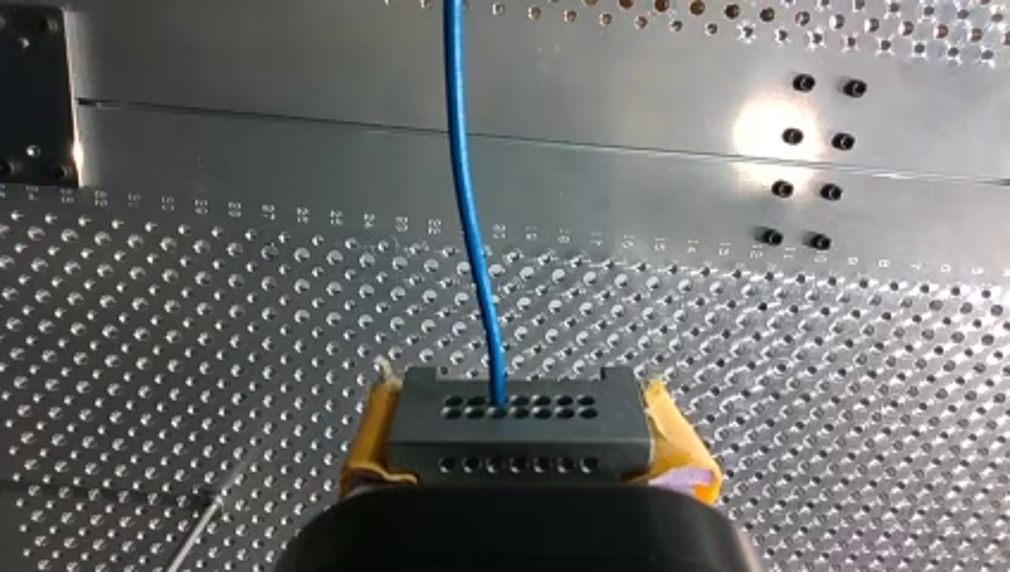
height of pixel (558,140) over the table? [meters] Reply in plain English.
Measured up from the table, pixel (558,140) is at 0.000 meters.

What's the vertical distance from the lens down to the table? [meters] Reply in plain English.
The lens's height over the table is 0.431 meters.

